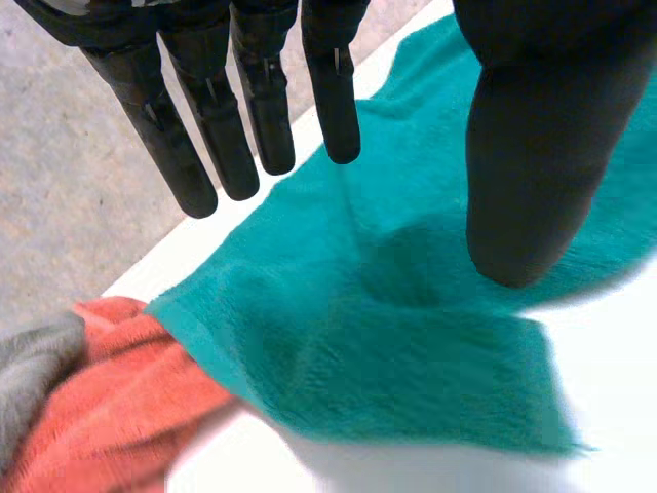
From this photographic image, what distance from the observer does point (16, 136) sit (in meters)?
0.52

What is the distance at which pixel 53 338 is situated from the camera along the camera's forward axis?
26.9 cm

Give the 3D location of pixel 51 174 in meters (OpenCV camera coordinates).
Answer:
(-0.382, -0.104, 0.549)

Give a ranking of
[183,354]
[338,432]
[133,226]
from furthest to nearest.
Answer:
[133,226], [183,354], [338,432]

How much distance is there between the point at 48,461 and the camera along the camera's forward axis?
0.18m

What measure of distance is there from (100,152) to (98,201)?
0.07 meters

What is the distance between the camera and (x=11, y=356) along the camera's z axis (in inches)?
10.06

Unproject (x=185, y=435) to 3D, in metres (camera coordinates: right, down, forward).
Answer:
(-0.082, 0.105, 0.226)

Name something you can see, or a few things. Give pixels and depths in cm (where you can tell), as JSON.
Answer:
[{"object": "orange cloth", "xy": [103, 400], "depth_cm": 21.4}, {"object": "green towel", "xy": [411, 339]}]

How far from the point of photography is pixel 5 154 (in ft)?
1.71

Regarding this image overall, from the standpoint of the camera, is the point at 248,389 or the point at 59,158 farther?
the point at 59,158

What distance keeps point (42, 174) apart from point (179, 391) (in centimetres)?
49.0

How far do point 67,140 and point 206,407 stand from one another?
51.2 centimetres

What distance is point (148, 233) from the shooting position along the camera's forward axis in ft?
2.06

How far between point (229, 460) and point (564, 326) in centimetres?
17.2

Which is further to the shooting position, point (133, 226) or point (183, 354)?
point (133, 226)

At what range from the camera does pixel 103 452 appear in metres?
0.19

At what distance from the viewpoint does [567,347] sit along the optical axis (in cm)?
16.0
